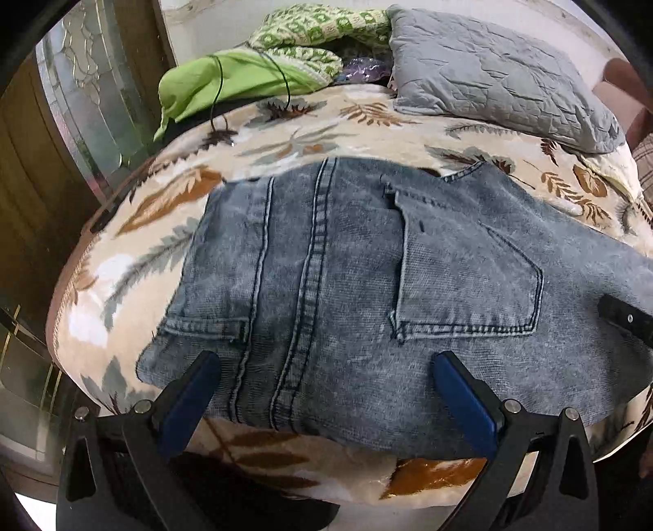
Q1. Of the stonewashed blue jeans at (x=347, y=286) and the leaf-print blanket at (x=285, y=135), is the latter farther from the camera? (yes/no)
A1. Yes.

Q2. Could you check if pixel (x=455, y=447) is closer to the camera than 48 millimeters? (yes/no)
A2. No.

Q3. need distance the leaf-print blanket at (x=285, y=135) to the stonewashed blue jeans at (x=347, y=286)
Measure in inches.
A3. Roughly 13.5 inches.

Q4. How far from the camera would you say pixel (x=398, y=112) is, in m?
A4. Roughly 0.400 meters.

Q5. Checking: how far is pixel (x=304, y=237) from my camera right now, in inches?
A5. Roughly 6.0 inches.

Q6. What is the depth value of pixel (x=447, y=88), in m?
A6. Roughly 0.345 meters.

